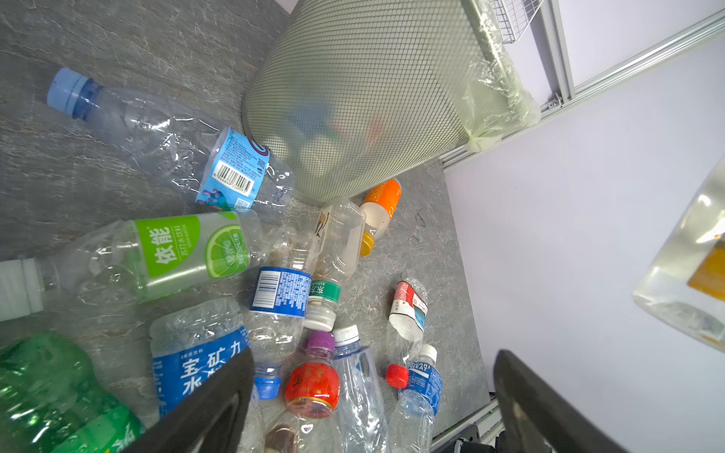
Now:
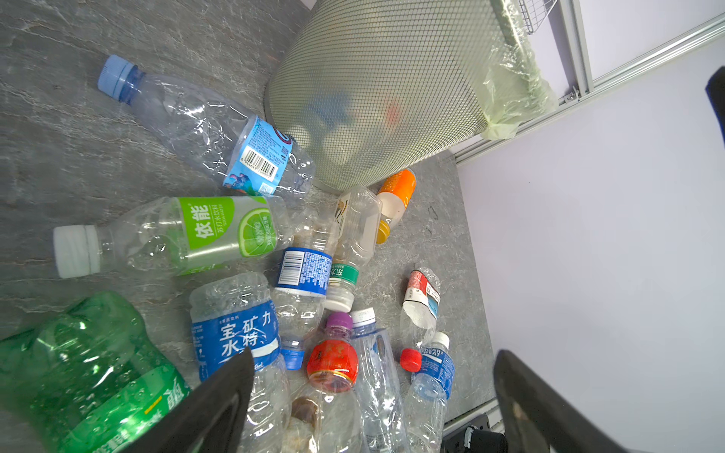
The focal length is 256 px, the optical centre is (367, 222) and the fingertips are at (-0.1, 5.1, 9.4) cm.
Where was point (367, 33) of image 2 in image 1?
[346, 45]
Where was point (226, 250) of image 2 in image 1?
[192, 274]
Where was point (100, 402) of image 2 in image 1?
out of view
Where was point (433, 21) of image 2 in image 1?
[411, 33]
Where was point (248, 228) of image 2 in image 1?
[217, 247]
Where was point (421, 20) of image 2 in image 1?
[400, 32]
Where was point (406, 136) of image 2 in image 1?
[388, 148]
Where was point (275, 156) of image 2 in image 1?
[251, 169]
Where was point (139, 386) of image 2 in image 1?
[81, 441]
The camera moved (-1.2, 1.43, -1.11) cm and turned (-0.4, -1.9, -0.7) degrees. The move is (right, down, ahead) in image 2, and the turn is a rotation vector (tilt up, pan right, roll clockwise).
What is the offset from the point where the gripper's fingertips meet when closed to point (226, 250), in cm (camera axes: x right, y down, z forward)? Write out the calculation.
In image 1: (192, 274)
Lens distortion: small
Without the rotation = (192, 274) rotated by (0.4, 1.9, 0.7) degrees = (204, 269)
Shift in x = 204 - 226 = -22 px
Pixels from centre = 204 - 367 = -163 px
Depth = (focal length × move right - pixels from centre × move ahead) / shift = (256 × (-1.2) - (-163) × (-1.11)) / (-22) = (-307.2 - 180.93) / (-22) = -488.13 / (-22) = 22.2 cm
Right of the camera = (x - centre x) × depth / focal length = (226 - 367) × 22.2 / 256 = -12.2 cm
Down from the camera = (y - centre y) × depth / focal length = (250 - 222) × 22.2 / 256 = 2.4 cm
Offset = (right, down, depth) - fingertips = (-12.2, 2.4, 22.2) - (-0.1, 5.1, 9.4) = (-12.1, -2.7, 12.8) cm
Between the fingers? no
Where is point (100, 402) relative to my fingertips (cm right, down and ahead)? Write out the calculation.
In image 1: out of view, so can't triangulate
Estimated depth ≈ 14.4 cm
Right of the camera ≈ -15.1 cm
Down from the camera ≈ 9.5 cm
Offset = (right, down, depth) - fingertips = (-15.1, 9.5, 14.4) - (-0.1, 5.1, 9.4) = (-15.0, 4.4, 5.0) cm
Between the fingers? no
